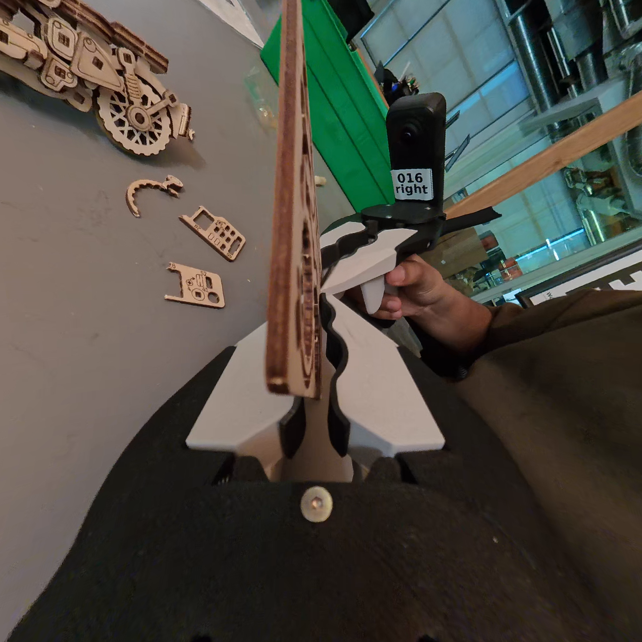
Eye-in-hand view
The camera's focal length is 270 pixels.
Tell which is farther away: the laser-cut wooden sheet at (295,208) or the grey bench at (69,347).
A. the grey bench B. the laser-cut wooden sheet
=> A
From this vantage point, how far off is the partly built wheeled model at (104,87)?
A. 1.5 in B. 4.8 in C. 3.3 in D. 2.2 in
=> B
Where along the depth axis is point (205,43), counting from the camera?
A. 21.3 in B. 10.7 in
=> B
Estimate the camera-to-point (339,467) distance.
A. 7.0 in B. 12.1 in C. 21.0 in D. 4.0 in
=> A
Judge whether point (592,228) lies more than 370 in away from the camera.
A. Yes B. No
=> B
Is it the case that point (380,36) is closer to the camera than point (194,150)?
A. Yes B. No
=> B
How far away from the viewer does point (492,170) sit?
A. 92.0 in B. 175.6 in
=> B
